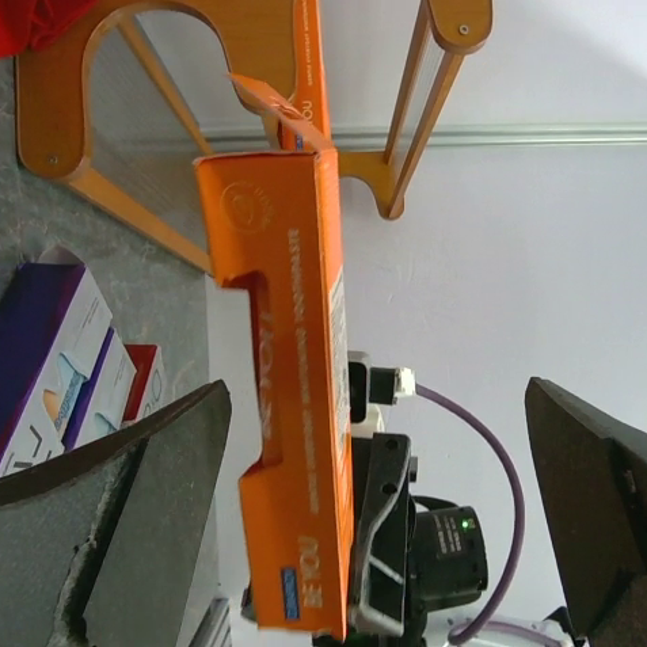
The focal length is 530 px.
Operator: Suppose the picture is rotated 270 degrees clockwise. Is the box at (x=7, y=407) then in the top or bottom half?
Robot: bottom
Operator: Which half of the photo would you search to find the box at (x=7, y=407), left or right?
Robot: left
